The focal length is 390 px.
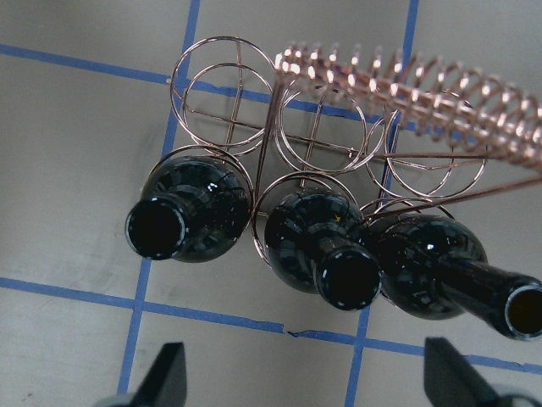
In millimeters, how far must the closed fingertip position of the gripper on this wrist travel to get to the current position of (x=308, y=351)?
277

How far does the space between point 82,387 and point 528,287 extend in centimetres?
41.8

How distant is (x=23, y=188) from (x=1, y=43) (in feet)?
0.507

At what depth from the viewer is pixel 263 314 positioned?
0.415m

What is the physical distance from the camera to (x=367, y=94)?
115mm

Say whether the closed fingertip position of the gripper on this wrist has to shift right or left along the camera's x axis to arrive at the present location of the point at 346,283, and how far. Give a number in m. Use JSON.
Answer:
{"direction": "right", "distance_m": 0.020}

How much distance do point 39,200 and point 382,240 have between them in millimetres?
346

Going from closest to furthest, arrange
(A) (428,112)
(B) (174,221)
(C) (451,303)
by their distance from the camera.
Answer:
1. (A) (428,112)
2. (B) (174,221)
3. (C) (451,303)

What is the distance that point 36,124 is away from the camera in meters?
0.407

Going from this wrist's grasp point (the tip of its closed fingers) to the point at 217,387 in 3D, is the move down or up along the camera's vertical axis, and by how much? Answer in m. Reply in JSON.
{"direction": "down", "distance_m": 0.136}

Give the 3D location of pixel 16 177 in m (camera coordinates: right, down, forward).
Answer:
(-0.270, -0.024, 0.405)

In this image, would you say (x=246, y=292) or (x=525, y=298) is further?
(x=246, y=292)

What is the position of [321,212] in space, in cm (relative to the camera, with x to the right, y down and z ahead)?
(2.9, 0.7, 25.1)

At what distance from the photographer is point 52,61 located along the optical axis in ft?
1.344

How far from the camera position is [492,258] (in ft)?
1.407

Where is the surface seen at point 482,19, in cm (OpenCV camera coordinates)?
(23.0, -20.3, 43.5)

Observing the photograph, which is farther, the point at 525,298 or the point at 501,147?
the point at 525,298

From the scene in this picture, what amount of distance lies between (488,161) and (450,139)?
1.170 feet

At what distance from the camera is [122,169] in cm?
41.1

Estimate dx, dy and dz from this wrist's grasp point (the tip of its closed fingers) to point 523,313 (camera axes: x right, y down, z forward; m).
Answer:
(0.100, -0.010, 0.014)

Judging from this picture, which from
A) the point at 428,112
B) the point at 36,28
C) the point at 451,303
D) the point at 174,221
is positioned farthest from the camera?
the point at 36,28

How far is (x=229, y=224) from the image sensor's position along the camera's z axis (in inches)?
10.08

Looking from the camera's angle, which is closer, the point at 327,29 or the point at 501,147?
the point at 501,147

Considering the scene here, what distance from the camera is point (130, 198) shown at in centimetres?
41.1

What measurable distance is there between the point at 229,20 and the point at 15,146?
0.260 metres

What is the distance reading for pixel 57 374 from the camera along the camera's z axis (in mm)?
403

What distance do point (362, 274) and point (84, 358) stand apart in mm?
359
